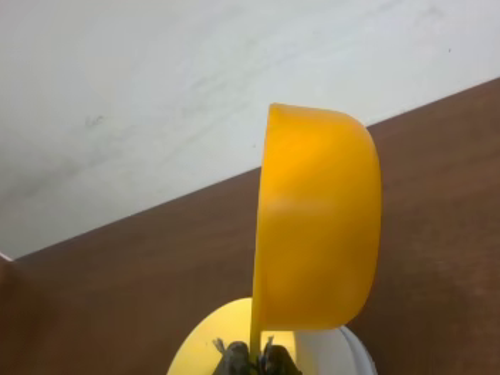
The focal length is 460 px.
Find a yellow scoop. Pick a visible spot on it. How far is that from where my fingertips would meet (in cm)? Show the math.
Where the fingertips would meet: at (262, 367), depth ≈ 9.5 cm
Yellow scoop: at (318, 199), depth ≈ 9.5 cm
Ahead = object depth − fingertip depth = 9.5 − 9.5 = 0.0 cm
Right of the fingertips ≈ 1.2 cm
Down from the fingertips ≈ -3.5 cm
Straight-line distance = √(ahead² + right² + down²) = √(0.0² + 1.2² + (-3.5)²) = 3.7 cm
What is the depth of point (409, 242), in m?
0.410
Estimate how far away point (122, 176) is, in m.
0.722
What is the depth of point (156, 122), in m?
0.627
